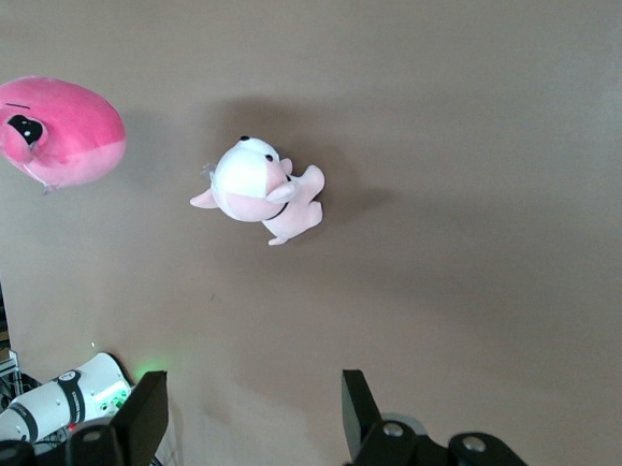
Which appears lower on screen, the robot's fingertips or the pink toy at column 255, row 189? The robot's fingertips.
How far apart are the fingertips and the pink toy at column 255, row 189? 387mm.
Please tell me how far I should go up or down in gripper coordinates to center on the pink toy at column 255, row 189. Up: 74mm.
